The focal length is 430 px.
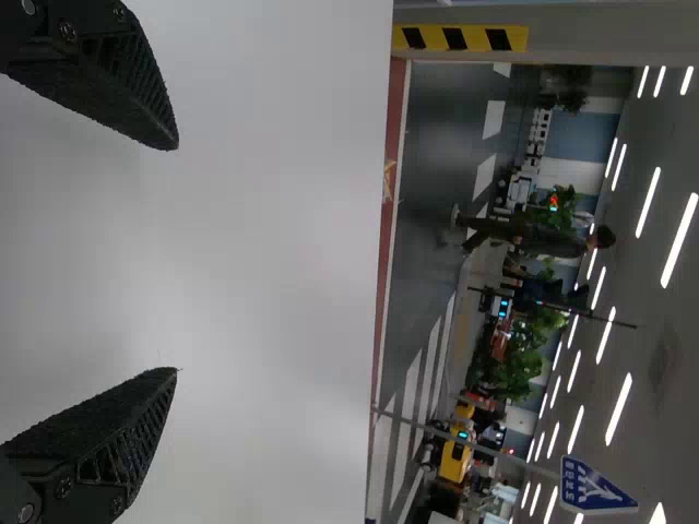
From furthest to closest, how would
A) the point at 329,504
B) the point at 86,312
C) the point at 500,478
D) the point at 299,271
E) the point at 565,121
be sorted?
the point at 565,121, the point at 500,478, the point at 329,504, the point at 299,271, the point at 86,312

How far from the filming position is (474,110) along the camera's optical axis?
17.883 feet

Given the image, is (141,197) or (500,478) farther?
(500,478)

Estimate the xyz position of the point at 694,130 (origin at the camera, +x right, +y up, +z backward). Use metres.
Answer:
(4.609, 1.703, -5.669)

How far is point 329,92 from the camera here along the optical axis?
0.389m

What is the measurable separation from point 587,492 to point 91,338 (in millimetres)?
3617

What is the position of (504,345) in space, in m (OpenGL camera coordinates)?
(3.836, -2.170, -10.573)

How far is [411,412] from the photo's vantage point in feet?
18.573

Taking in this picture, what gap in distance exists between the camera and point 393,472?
17.259 ft

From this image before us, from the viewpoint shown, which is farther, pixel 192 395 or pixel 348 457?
pixel 348 457

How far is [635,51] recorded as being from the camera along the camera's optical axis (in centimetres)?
167.4

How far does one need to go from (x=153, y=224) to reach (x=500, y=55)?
2.149m

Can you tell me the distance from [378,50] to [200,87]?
274 mm

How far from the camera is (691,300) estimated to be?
14.968ft

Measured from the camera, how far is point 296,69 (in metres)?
0.336

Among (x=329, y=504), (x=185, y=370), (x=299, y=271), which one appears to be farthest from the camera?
(x=329, y=504)

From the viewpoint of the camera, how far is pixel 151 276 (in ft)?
0.838

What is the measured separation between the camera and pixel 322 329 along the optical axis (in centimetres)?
49.1

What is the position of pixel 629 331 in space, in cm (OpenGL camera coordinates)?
(411.3, -107.8, -622.4)

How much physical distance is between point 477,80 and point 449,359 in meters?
4.582

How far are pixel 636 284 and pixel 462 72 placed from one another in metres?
4.364

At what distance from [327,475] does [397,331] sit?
144.88 inches

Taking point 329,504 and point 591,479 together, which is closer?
point 329,504
